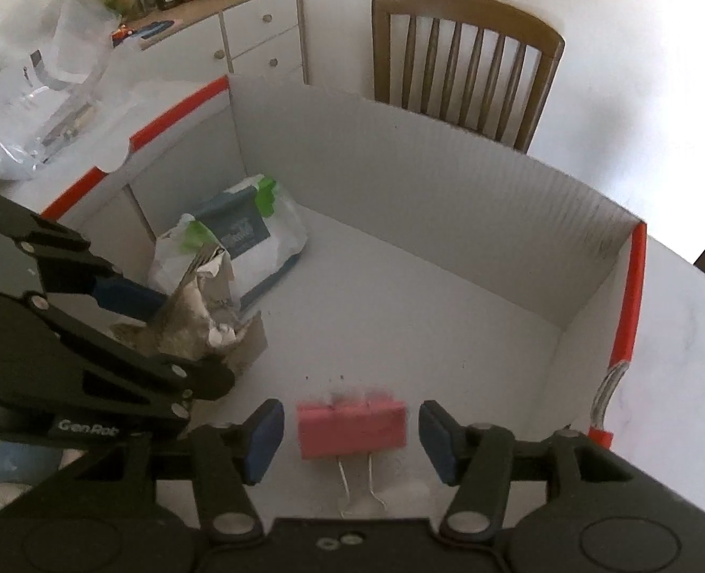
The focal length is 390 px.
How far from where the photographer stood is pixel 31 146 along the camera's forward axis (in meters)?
0.360

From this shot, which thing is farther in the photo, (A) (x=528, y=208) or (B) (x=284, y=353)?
(B) (x=284, y=353)

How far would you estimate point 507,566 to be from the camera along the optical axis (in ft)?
0.142

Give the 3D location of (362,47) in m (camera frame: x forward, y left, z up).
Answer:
(0.974, -0.027, 0.675)

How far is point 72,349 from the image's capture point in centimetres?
10.6

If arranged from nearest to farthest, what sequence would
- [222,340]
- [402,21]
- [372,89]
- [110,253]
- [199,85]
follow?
[222,340] < [110,253] < [199,85] < [402,21] < [372,89]

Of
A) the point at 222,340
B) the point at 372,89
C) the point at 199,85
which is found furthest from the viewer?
the point at 372,89

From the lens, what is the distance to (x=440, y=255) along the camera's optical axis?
0.881 feet

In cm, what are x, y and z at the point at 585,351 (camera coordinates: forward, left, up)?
(16.4, -11.1, -2.9)

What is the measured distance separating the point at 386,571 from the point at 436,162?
0.209 m

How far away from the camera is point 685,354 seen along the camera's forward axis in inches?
9.17

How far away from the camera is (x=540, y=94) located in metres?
0.768

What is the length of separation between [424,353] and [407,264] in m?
0.070

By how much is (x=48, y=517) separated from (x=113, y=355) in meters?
0.078

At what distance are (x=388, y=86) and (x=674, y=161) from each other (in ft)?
2.572

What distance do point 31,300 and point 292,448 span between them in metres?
0.154

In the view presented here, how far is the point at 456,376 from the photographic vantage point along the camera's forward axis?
231 mm

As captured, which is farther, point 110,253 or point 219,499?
point 110,253

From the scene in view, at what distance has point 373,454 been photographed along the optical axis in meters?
0.199

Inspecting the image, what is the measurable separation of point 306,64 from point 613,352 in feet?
4.004

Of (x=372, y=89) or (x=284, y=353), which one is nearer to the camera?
(x=284, y=353)

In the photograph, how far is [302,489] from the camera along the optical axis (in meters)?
0.191

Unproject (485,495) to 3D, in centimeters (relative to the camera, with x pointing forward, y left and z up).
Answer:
(6.1, -2.4, -3.7)
